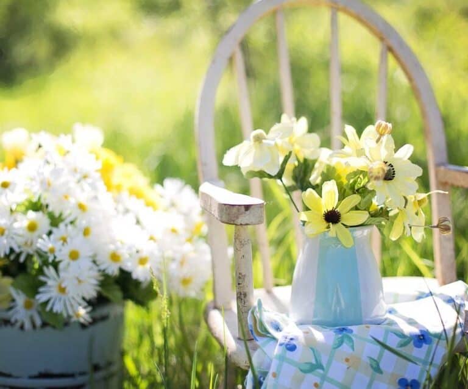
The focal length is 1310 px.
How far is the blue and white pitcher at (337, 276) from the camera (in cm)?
176.6
